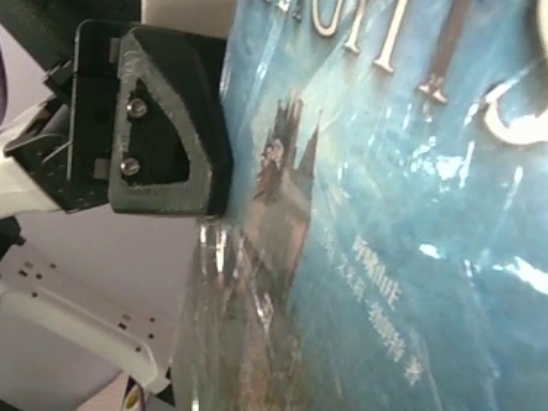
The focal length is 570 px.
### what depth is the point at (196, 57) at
19.3 cm

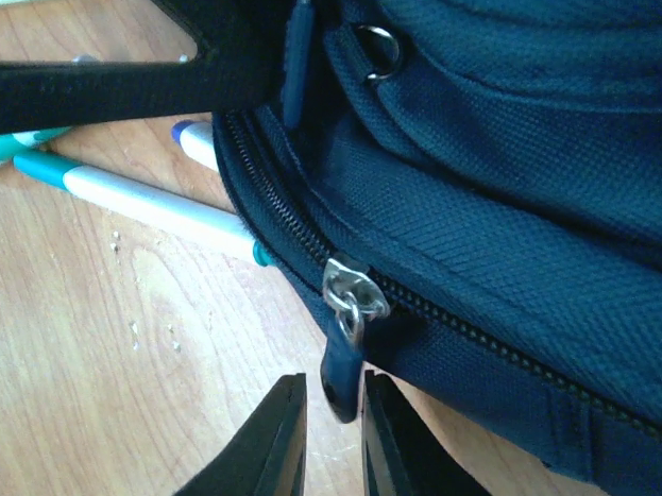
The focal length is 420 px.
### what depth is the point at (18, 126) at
7.3 cm

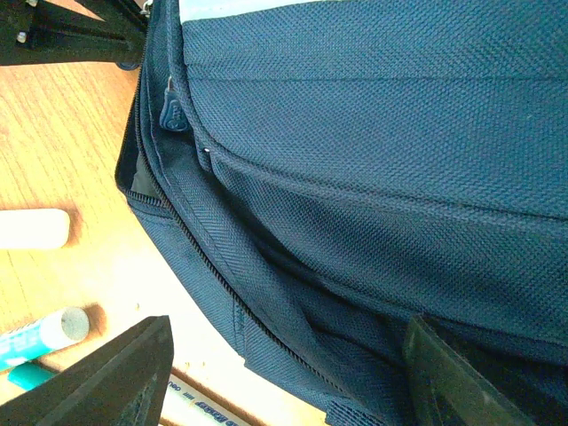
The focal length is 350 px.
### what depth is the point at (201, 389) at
16.9 cm

